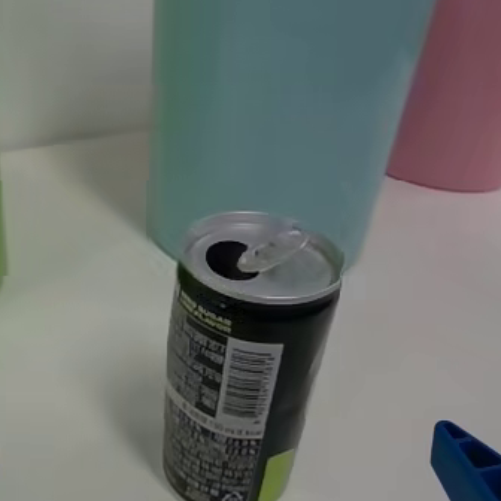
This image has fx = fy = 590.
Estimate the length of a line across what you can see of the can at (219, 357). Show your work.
True size ~ 4.9 cm
Opposite edges: (169, 344), (312, 383)
Apparent size = sqrt((312 - 169)**2 + (383 - 344)**2) = 148 px
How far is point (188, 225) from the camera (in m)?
0.345
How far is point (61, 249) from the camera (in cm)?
36.5
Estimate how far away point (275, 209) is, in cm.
32.2
